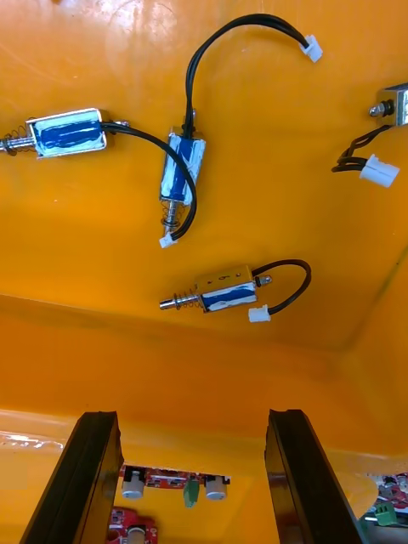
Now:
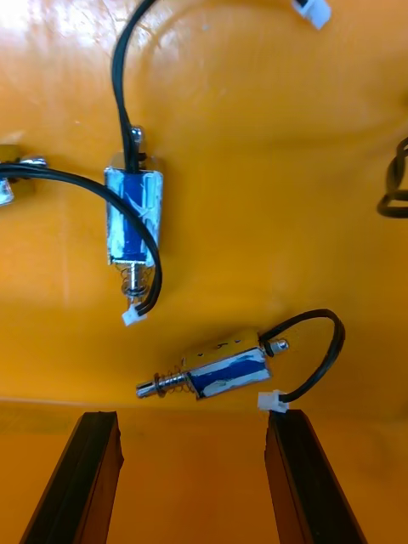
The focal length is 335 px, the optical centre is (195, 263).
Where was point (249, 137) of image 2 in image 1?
[262, 125]
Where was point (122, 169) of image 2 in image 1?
[181, 135]
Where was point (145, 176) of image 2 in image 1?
[195, 142]
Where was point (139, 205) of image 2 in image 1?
[187, 160]
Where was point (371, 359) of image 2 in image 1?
[329, 300]
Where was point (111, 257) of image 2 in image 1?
[161, 196]
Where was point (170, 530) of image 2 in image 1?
[178, 394]
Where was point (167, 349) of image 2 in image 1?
[183, 276]
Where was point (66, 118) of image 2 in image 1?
[143, 97]
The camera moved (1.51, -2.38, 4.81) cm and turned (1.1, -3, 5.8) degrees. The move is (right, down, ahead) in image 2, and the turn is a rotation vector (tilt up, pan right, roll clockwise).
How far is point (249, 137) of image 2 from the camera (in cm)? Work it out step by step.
Same point in image 1: (262, 125)
Lens distortion: small
Corrected for the turn = (262, 125) rotated by (-1.1, 3, -5.8) degrees = (266, 124)
Disparity in x = 266 - 249 = 17 px
Pixels from centre = 266 - 195 = 71 px
Depth = (focal length * move right - pixels from centre * move ahead) / disparity = (335 * 1.51 - 71 * 4.81) / 17 = (505.85 - 341.51) / 17 = 164.34 / 17 = 9.7 cm
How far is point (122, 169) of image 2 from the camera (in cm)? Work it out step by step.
Same point in image 1: (181, 135)
Lens distortion: small
Corrected for the turn = (181, 135) rotated by (-1.1, 3, -5.8) degrees = (186, 144)
Disparity in x = 186 - 122 = 64 px
Pixels from centre = 186 - 195 = -9 px
Depth = (focal length * move right - pixels from centre * move ahead) / disparity = (335 * 1.51 - (-9) * 4.81) / 64 = (505.85 - (-43.29)) / 64 = 549.14 / 64 = 8.6 cm
